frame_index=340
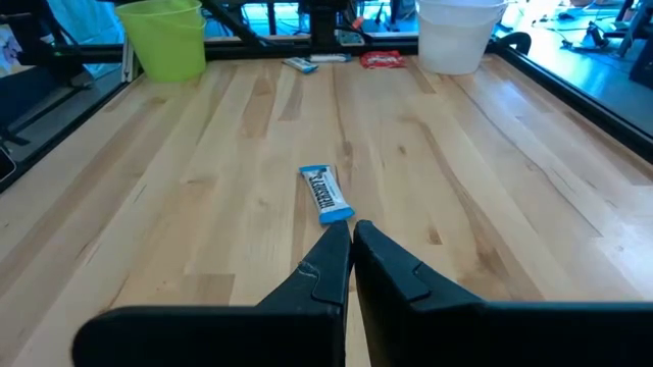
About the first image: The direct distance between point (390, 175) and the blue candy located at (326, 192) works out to 0.08 meters.
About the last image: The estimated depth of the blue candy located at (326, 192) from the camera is 0.34 meters.
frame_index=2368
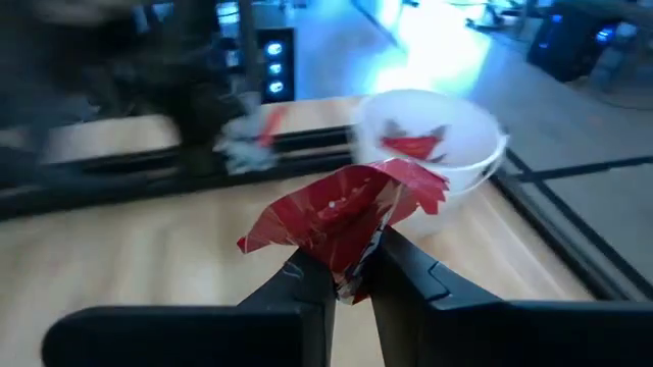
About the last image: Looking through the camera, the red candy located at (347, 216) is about 0.10 meters away.
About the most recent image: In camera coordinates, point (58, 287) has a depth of 0.30 meters.
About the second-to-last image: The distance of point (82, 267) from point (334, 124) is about 0.33 meters.
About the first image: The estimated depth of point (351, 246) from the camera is 0.09 meters.
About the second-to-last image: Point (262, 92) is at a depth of 0.57 meters.
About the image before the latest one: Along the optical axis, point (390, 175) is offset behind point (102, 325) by 0.34 meters.
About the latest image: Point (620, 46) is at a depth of 2.58 meters.
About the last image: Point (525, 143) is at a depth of 2.09 meters.
